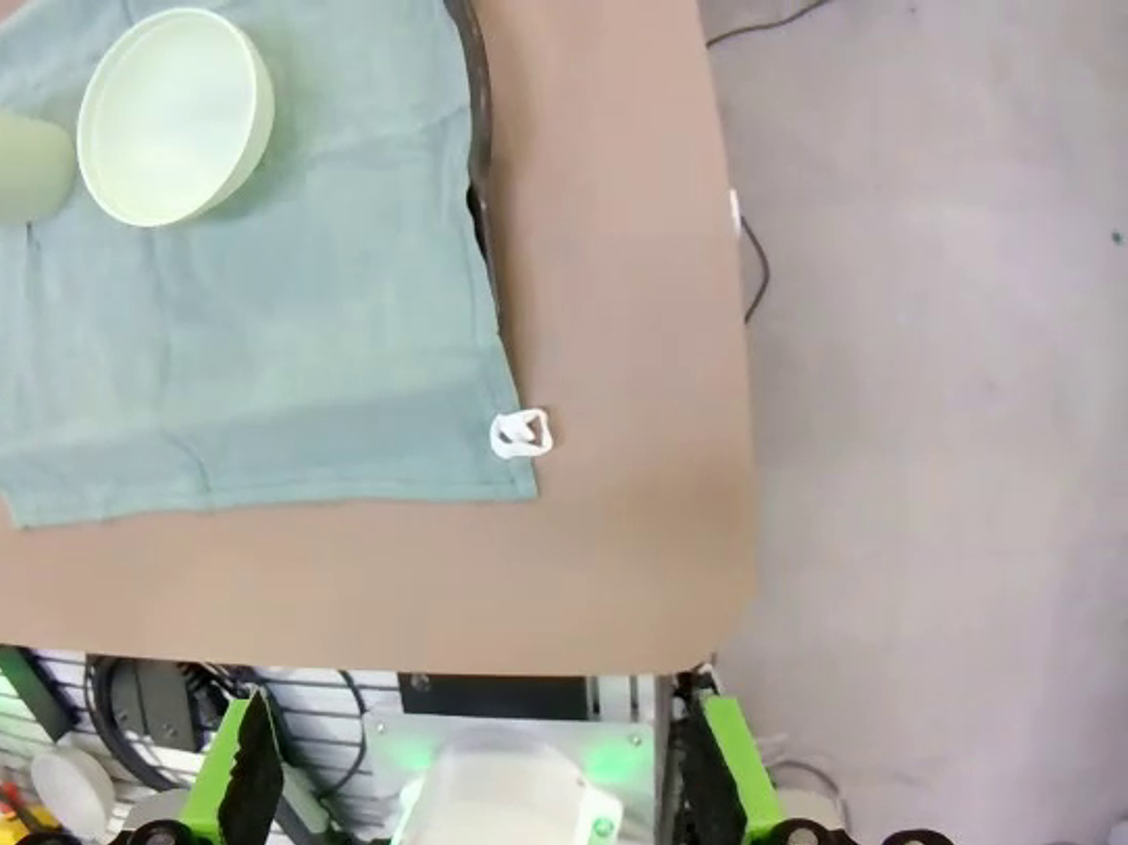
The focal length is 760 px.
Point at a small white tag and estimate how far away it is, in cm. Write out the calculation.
Position in the image: (519, 431)
Opposite edges: (489, 436), (549, 431)
Size in the image = sqrt((549 - 489)^2 + (436 - 431)^2) = 60 px
Real size: about 3.0 cm
Distance = focal length * real size / size in the image = 760 * 3.0 / 60 = 38.0 cm
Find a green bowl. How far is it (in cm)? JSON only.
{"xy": [173, 117], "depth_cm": 33.9}
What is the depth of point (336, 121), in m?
0.341
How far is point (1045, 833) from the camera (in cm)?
122.2
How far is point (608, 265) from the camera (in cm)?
33.5
